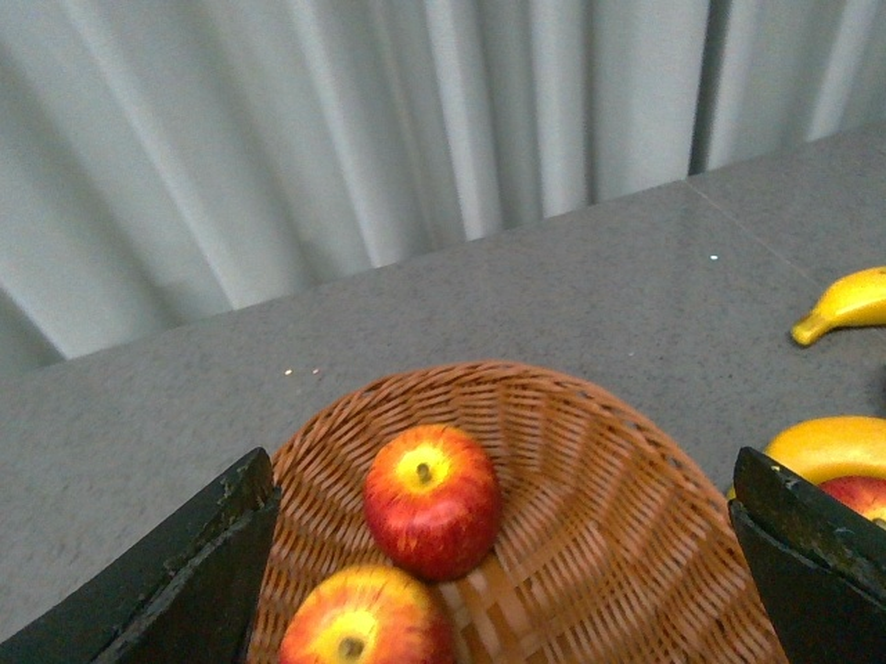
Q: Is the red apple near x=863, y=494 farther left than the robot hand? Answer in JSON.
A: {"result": false}
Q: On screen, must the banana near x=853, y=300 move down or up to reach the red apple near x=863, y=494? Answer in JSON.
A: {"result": "down"}
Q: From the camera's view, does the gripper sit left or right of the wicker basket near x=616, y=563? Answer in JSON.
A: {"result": "left"}
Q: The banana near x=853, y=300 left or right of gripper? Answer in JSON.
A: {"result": "right"}
